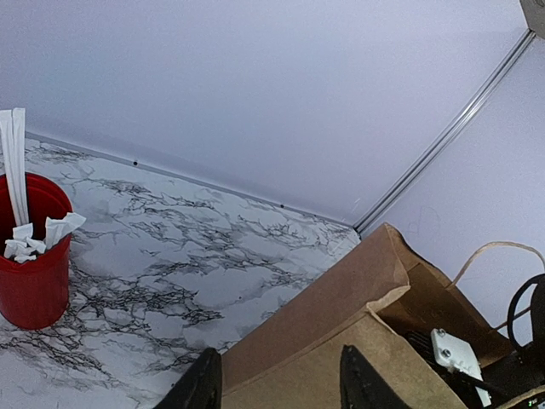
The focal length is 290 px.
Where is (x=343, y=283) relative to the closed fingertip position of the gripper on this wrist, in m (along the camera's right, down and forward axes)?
(0.044, -0.003, 0.098)

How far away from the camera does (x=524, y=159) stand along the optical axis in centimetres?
58.9

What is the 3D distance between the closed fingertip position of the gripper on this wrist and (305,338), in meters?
0.08

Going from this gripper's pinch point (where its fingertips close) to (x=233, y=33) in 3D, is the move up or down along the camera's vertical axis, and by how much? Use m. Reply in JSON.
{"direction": "up", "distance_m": 0.375}

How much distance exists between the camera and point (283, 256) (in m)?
0.63

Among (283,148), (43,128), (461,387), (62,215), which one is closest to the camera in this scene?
(461,387)

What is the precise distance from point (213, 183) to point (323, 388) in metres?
0.60

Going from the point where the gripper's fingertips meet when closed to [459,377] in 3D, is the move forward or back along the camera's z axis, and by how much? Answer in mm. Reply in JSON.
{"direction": "forward", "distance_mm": 55}

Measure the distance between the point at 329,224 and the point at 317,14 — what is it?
0.59m

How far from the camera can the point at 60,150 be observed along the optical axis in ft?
1.45

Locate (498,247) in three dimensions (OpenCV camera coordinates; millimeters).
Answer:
(597, 101, 616)

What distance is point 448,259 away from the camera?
733 millimetres

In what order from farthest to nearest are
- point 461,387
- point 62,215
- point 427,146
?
point 427,146 > point 62,215 > point 461,387

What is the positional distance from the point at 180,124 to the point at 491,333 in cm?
61.6

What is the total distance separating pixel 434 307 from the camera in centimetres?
21.6

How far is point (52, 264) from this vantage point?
0.20m

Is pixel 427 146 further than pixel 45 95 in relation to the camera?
Yes

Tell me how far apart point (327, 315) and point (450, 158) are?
834 mm

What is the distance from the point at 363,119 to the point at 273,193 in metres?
0.31

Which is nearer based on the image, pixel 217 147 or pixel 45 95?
pixel 45 95

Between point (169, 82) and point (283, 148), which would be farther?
point (283, 148)

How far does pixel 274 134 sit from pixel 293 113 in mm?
64

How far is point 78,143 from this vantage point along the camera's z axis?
49.8cm

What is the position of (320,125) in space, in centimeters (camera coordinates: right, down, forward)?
(10.2, -20.1, 66.3)

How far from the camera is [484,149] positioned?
0.69 metres

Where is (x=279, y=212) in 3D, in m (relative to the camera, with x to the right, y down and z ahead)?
(0.005, 0.007, 0.750)

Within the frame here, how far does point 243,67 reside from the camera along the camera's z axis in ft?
1.68
